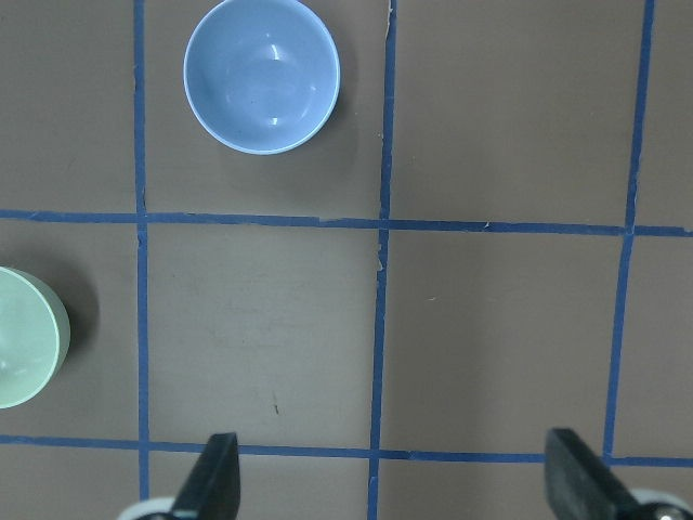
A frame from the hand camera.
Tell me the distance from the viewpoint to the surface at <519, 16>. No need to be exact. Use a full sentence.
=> Along the camera's viewing axis, the surface at <519, 16> is 47 cm out.
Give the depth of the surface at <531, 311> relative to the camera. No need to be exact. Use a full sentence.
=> From the look of it, the surface at <531, 311> is 50 cm from the camera.
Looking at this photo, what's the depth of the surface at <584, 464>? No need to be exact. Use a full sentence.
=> In this image, the depth of the surface at <584, 464> is roughly 12 cm.
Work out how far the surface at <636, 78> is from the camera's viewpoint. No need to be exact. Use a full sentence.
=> Along the camera's viewing axis, the surface at <636, 78> is 48 cm out.
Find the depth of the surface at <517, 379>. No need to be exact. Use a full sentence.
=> The surface at <517, 379> has a depth from the camera of 51 cm.
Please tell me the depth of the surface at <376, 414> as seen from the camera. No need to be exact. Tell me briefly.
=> The surface at <376, 414> is at a depth of 52 cm.
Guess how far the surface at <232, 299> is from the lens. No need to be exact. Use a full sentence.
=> The distance from the camera to the surface at <232, 299> is 51 cm.
